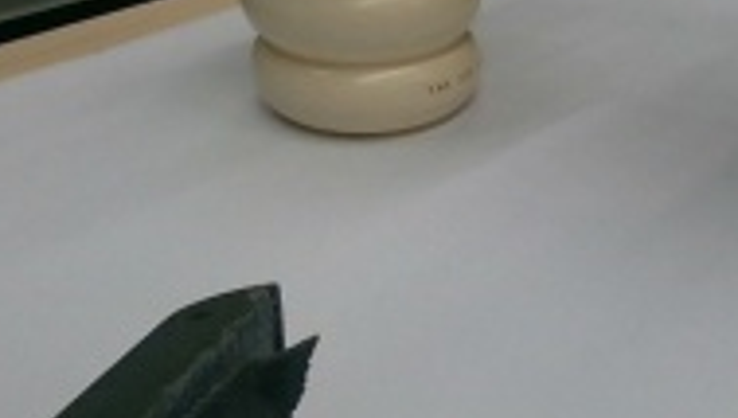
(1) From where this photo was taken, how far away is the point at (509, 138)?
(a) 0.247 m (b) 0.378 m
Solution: (b)
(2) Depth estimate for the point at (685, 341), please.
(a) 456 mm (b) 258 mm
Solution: (b)
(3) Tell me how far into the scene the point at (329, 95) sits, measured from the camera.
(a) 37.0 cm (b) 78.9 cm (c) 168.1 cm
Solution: (a)
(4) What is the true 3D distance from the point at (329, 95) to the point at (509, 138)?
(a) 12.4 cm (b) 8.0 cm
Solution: (b)
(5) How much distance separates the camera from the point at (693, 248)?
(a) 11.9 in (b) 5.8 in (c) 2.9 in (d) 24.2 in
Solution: (a)
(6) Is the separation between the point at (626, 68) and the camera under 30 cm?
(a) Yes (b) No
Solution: (b)
